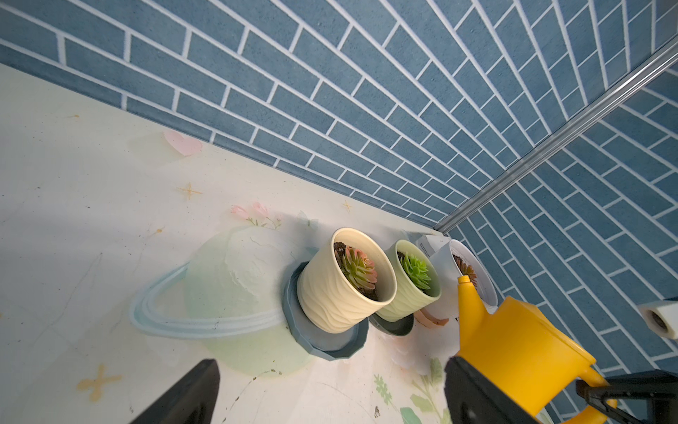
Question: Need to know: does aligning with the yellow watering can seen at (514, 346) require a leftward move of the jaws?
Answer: No.

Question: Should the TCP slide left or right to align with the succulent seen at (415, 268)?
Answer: Right!

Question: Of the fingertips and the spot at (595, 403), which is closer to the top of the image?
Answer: The fingertips are nearer the top of the image than the spot at (595, 403).

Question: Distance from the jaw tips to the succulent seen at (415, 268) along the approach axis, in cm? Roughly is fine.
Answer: Around 24 centimetres to go.

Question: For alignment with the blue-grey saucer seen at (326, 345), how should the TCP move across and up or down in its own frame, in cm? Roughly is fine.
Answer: It's 1 centimetre left and 18 centimetres down in the gripper's frame.

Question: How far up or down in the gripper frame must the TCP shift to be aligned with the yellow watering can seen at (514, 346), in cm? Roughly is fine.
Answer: The gripper should go 14 centimetres down.

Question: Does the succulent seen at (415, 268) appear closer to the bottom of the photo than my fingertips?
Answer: No.

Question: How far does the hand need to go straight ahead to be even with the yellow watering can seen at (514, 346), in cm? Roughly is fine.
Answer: About 12 centimetres.

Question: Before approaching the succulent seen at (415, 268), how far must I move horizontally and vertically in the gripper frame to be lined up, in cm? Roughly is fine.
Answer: The sideways and vertical offset from the gripper's axis to the succulent seen at (415, 268) is 13 centimetres right and 14 centimetres down.

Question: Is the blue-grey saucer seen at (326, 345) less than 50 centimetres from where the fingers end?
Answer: Yes.

